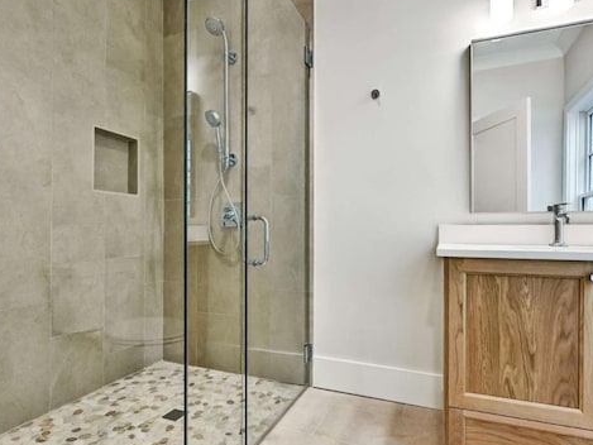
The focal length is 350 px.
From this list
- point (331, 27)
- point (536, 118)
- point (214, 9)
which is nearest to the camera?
point (214, 9)

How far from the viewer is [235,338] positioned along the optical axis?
5.09 feet

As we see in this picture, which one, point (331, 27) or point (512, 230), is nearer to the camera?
point (512, 230)

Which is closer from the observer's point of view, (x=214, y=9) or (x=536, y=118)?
(x=214, y=9)

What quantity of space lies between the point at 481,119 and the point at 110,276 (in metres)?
2.12

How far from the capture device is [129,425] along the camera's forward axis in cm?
161

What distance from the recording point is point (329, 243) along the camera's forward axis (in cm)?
213

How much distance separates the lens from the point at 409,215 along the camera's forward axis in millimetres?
1924

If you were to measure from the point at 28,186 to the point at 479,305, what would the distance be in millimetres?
2073

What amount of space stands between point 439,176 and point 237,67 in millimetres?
1158

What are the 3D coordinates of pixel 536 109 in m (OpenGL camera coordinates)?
(1.20, 0.56, -1.68)

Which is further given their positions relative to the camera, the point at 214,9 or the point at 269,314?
the point at 269,314

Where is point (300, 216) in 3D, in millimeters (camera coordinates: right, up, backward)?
(28, 34, -2054)

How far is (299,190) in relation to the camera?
204 centimetres

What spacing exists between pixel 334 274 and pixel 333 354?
0.48 m

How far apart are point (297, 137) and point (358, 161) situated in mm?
380

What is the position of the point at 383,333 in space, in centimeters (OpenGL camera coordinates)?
(50, -63, -199)

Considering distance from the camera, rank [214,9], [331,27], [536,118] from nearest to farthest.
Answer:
1. [214,9]
2. [536,118]
3. [331,27]

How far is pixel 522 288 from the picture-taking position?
1230mm

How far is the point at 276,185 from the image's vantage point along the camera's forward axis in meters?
1.82

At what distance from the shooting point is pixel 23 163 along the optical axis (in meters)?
1.74

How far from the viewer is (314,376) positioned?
7.03 ft

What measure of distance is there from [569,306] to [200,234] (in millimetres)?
1330
